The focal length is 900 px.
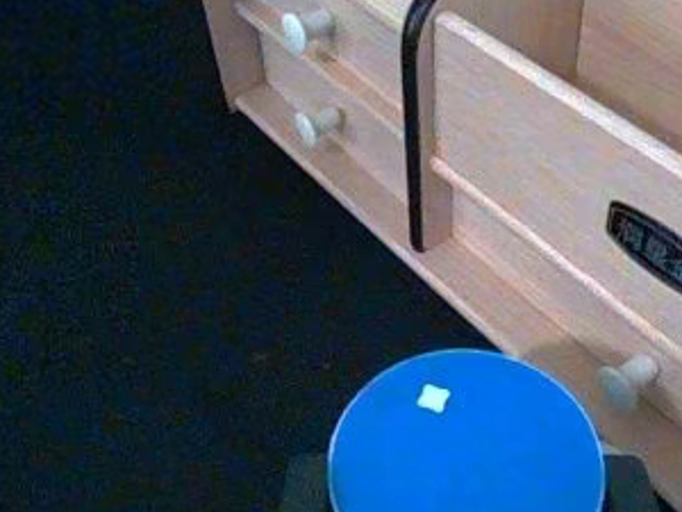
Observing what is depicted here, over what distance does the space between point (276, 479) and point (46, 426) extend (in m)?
0.068

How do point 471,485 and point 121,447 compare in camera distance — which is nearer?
point 471,485

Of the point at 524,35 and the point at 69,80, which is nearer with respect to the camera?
the point at 524,35

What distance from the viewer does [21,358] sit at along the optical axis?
276mm

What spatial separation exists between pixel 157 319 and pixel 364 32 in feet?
0.352

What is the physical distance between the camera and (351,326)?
0.272m

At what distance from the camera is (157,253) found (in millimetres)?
300

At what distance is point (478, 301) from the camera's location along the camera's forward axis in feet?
0.869

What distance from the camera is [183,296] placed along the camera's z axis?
28.7 centimetres

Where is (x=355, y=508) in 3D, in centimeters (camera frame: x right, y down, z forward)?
(0.3, 4.8, 17.5)

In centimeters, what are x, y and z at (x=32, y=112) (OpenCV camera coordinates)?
(-11.9, -5.6, 35.8)

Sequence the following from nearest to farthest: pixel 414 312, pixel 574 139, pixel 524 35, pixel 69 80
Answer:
pixel 574 139 → pixel 524 35 → pixel 414 312 → pixel 69 80

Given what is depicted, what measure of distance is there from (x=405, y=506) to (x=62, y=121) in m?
0.237

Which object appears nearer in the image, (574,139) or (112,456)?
(574,139)

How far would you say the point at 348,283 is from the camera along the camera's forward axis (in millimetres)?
284

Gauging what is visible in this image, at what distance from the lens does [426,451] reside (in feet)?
0.582

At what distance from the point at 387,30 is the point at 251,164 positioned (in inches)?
3.92

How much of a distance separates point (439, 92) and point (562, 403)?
3.97 inches

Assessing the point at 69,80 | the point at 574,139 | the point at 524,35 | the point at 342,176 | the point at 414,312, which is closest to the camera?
the point at 574,139

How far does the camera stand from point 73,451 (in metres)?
0.253

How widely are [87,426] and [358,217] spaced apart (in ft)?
0.342

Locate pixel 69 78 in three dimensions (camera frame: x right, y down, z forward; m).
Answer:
(-0.110, -0.073, 0.373)

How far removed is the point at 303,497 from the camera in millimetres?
172
